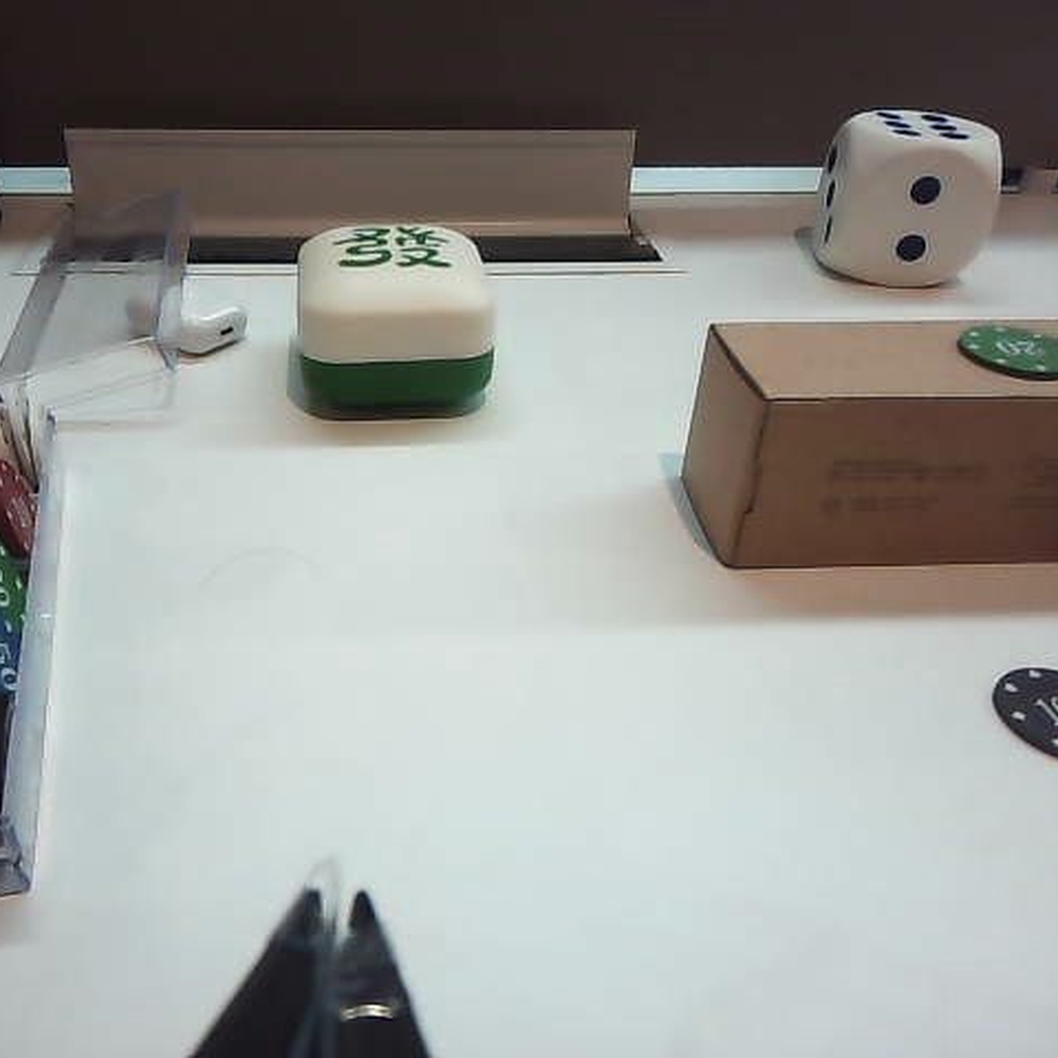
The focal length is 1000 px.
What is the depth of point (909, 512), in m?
0.351
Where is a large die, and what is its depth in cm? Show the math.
Position in the image: (911, 181)
Endpoints: (895, 284), (920, 112)
Apparent span = √((920 − 895)² + (284 − 112)²) = 174 px
Actual span ≈ 9.9 cm
Distance = focal length × actual span / apparent span = 1000 × 9.9 / 174 = 56.9 cm
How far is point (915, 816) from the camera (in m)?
0.270
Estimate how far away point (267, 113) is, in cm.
67.3
